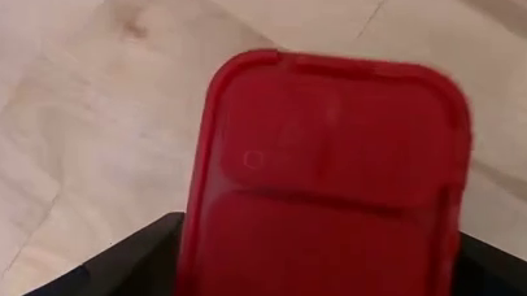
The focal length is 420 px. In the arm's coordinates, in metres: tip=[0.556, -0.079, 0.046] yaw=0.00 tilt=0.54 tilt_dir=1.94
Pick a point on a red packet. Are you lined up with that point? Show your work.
Red packet: at (322, 221)
Spot straight below the gripper: (299, 233)
Gap right in the picture ≈ 0.009 m
Gap up in the picture ≈ 0.002 m
Picture right, in the arm's axes = (cos(yaw), sin(yaw)) = (cos(0.00), sin(0.00)) = (1.000, 0.000)
Picture up, in the arm's axes = (-sin(yaw), cos(yaw)) = (0.000, 1.000)
Move = gap right × picture right + gap up × picture up = 0.009 × (1.000, 0.000) + 0.002 × (0.000, 1.000) = (0.009, 0.002) m
Goal = tip + move = (0.556, -0.079) + (0.009, 0.002) = (0.565, -0.077) m
Length of the move = √(0.009² + 0.002²) = 0.009 m
Lined up (within 0.02 m)? 0.009 < 0.02, so yes
